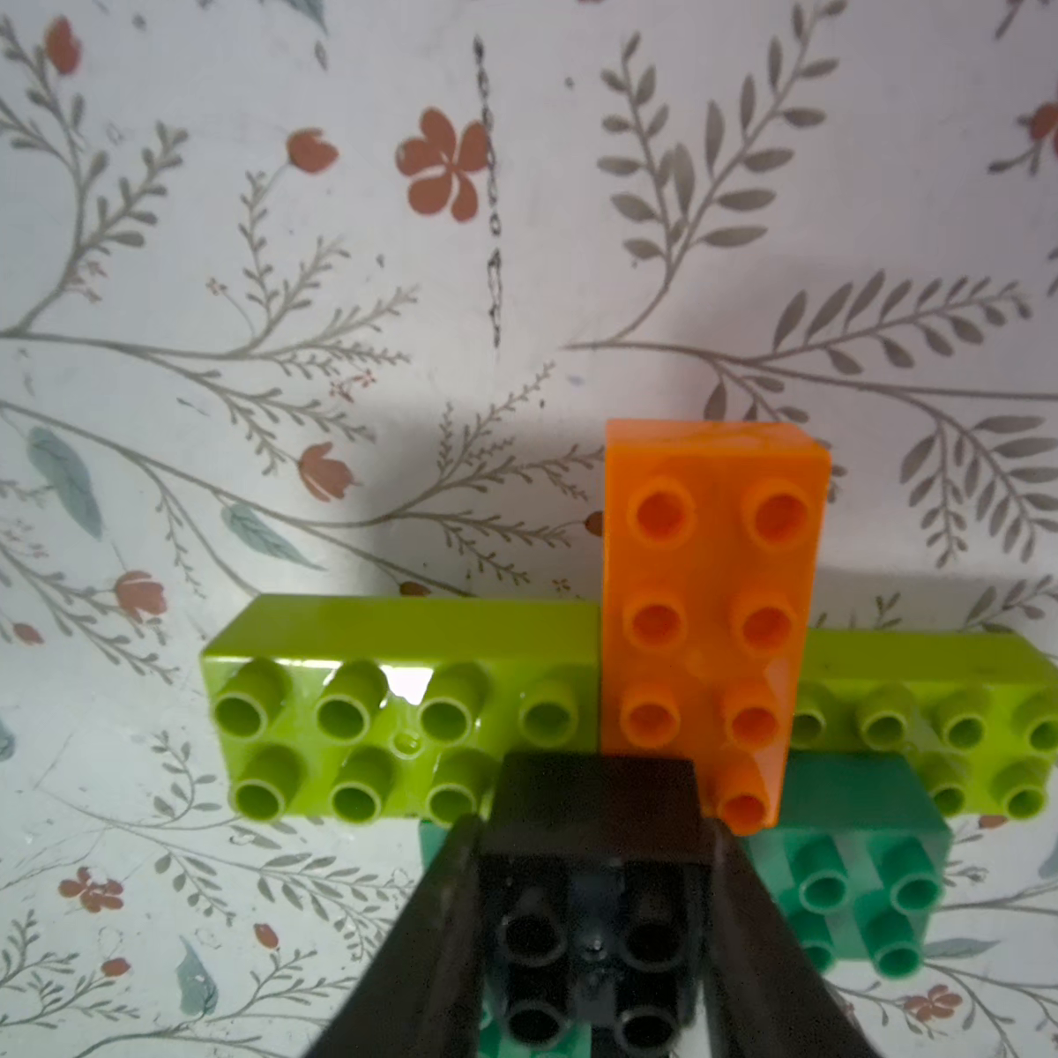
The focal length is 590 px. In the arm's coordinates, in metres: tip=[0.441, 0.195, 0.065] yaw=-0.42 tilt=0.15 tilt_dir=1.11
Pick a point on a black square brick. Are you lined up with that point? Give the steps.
Black square brick: at (592, 798)
Where the gripper would land: (596, 854)
Error right in the image: about -0.001 m
Error up in the image: about 0.012 m
Image right, in the arm's axes = (cos(yaw), sin(yaw)) = (cos(-0.42), sin(-0.42)) = (0.913, -0.408)
Image up, in the arm's axes = (-sin(yaw), cos(yaw)) = (0.408, 0.913)
Move = error right * image right + error up * image up = -0.001 * (0.913, -0.408) + 0.012 * (0.408, 0.913) = (0.004, 0.011) m
New position = tip + move = (0.441, 0.195) + (0.004, 0.011) = (0.445, 0.206) m
Distance to move = sqrt(0.004^2 + 0.011^2) = 0.012 m
Lined up (within 0.02 m)? 0.012 < 0.02, so yes
